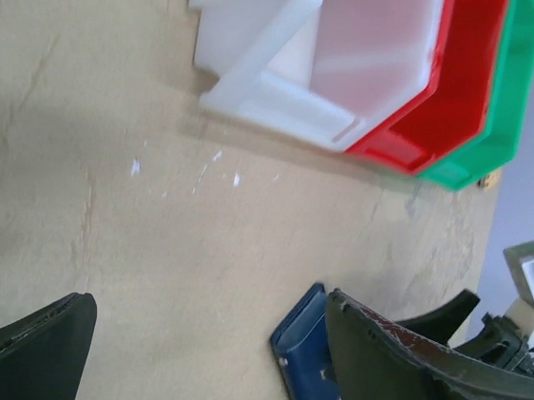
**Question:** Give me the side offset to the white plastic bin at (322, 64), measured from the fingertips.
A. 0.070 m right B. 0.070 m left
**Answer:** A

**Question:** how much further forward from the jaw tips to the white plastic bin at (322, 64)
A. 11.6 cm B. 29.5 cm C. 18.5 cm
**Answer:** C

